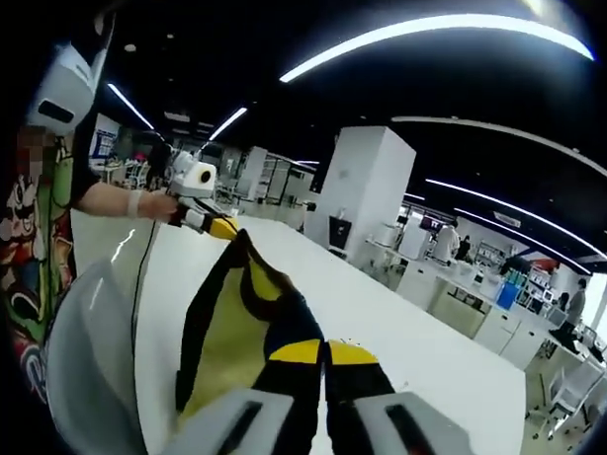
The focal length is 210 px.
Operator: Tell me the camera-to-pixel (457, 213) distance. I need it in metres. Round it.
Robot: about 5.1m
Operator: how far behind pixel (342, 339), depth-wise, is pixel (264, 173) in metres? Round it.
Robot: about 5.8m
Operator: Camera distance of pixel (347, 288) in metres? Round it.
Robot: about 1.0m
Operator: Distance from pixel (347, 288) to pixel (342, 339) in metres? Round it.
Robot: about 0.4m
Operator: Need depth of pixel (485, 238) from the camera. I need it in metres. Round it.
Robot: about 4.4m
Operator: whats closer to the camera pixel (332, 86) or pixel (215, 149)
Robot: pixel (332, 86)
